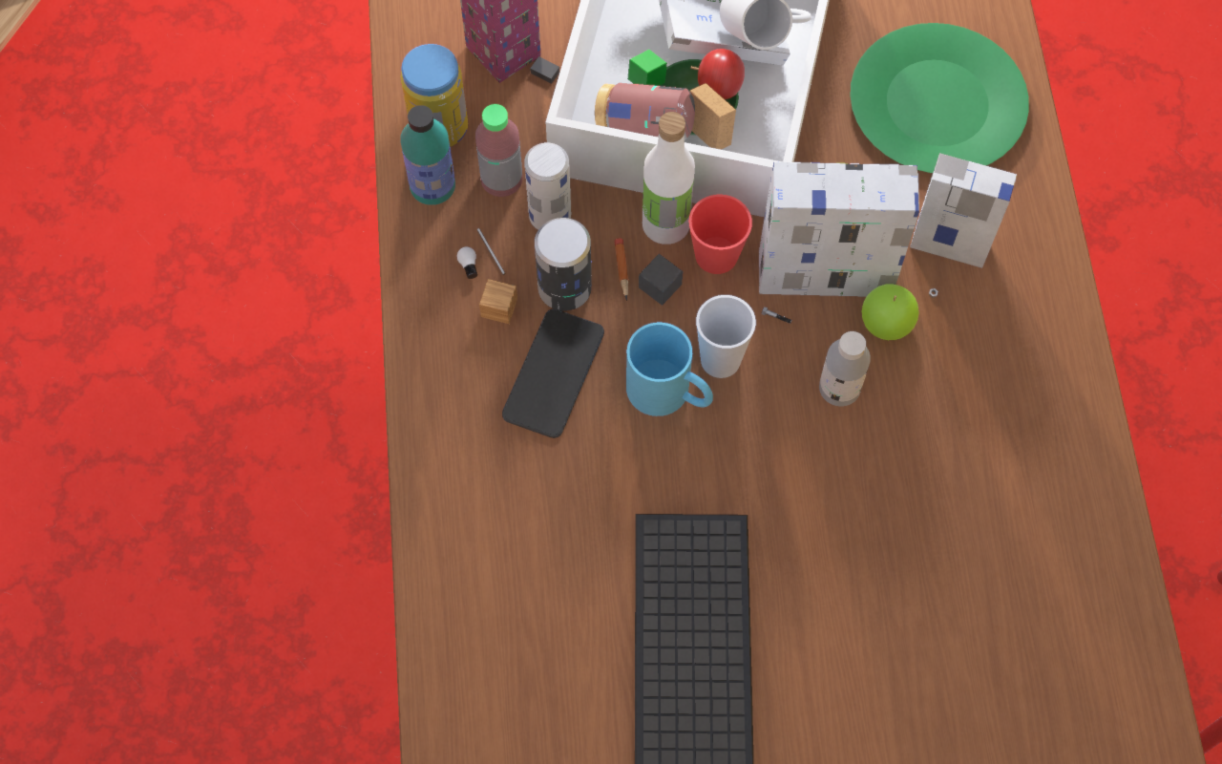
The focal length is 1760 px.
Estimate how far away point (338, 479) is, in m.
3.037
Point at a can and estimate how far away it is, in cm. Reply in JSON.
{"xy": [547, 183], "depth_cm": 208.3}
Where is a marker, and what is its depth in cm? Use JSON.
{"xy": [621, 265], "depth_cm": 216.6}
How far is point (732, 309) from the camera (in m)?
2.062
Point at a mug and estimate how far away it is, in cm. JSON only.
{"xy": [760, 21], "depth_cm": 223.8}
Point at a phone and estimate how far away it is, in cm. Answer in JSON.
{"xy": [553, 373], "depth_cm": 210.9}
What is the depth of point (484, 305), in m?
2.116
